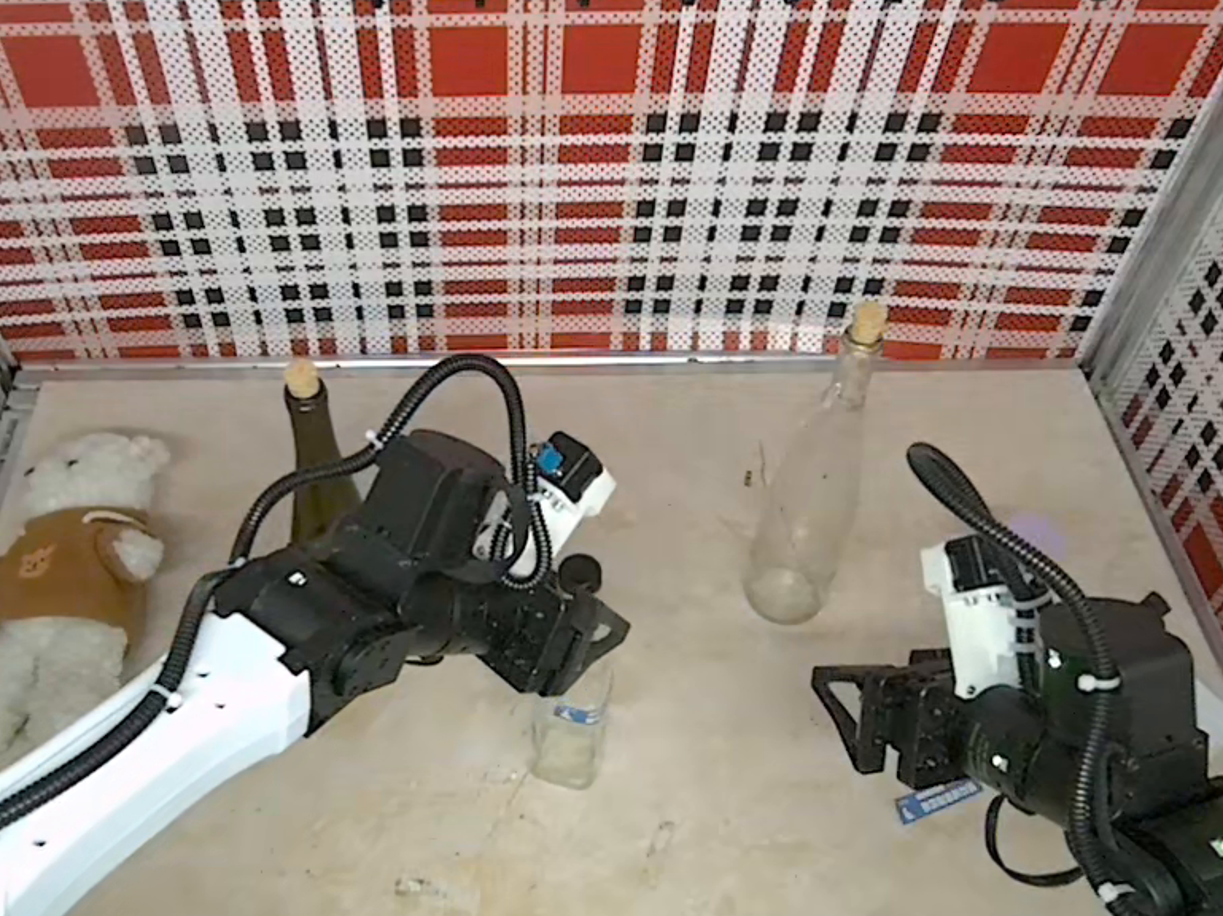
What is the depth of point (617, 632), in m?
0.745
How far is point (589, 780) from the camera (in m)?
0.934
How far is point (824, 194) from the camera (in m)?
1.138
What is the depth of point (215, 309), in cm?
124.1
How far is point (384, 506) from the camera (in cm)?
60.6
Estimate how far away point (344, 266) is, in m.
1.201
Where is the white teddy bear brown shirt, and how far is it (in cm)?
(56, 608), 97.2 cm
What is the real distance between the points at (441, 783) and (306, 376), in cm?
36.8
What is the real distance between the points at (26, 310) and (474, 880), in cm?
75.9
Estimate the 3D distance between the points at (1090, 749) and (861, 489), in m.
0.387
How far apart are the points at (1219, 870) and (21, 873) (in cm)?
50.6
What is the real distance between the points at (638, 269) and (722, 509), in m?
0.274
